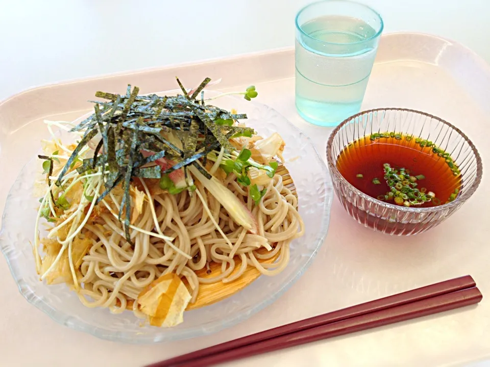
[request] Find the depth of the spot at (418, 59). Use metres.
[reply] 0.623
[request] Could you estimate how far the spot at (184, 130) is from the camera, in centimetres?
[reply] 43.5
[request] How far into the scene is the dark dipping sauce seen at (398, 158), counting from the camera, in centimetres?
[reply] 49.4
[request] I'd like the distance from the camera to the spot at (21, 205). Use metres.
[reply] 0.472
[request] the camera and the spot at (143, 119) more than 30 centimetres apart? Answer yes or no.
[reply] Yes.
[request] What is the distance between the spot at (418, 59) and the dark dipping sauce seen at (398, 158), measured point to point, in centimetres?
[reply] 17.3
